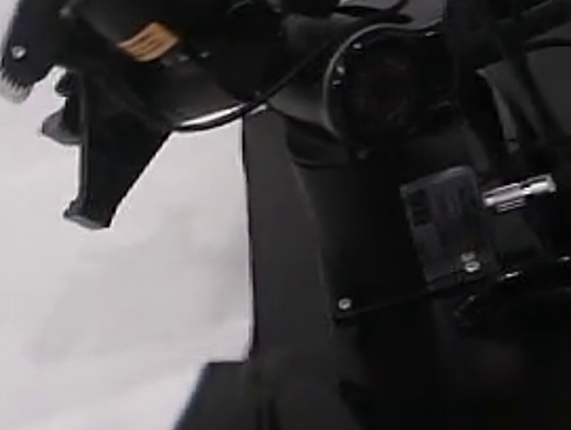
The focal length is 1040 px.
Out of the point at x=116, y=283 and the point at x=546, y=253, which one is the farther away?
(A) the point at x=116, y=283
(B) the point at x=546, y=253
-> (A) the point at x=116, y=283
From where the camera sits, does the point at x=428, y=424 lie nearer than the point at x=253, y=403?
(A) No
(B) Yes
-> (A) No
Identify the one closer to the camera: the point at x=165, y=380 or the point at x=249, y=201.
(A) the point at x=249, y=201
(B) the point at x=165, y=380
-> (B) the point at x=165, y=380
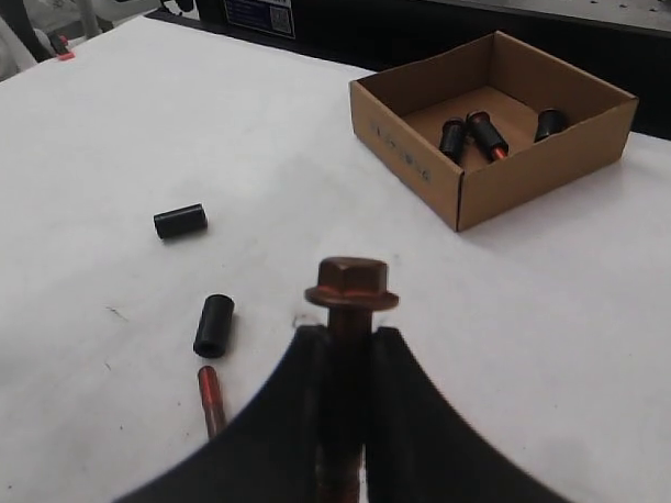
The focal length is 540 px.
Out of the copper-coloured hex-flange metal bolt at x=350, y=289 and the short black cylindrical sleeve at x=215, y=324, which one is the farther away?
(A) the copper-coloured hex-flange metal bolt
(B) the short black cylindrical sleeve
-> (B) the short black cylindrical sleeve
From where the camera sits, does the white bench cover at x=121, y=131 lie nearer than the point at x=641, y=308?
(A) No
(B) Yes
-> (A) No
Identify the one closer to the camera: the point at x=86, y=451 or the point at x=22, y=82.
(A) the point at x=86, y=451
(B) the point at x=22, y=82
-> (A) the point at x=86, y=451
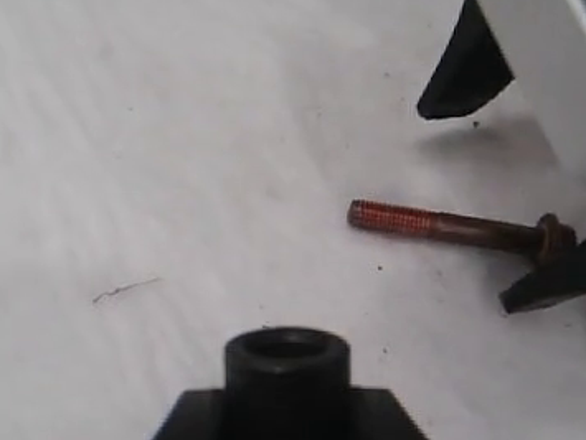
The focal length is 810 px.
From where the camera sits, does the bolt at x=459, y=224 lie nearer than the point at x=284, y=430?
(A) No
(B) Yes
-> (A) No
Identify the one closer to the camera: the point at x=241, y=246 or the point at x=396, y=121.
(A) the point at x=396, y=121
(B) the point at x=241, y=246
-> (B) the point at x=241, y=246
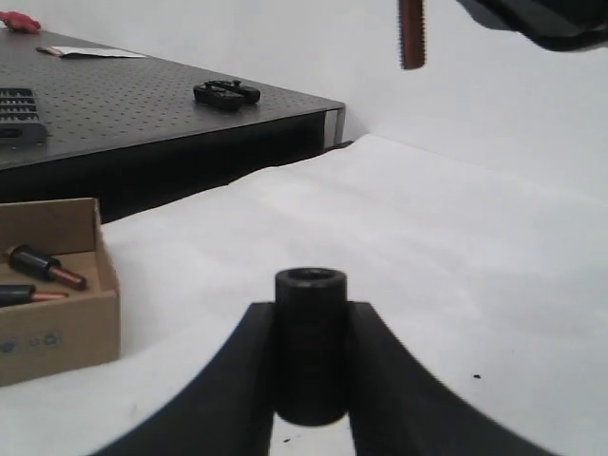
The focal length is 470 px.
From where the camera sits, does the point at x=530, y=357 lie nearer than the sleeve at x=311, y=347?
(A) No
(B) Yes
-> (A) No
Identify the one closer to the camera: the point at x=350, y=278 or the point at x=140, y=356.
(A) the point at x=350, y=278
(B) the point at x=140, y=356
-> (B) the point at x=140, y=356
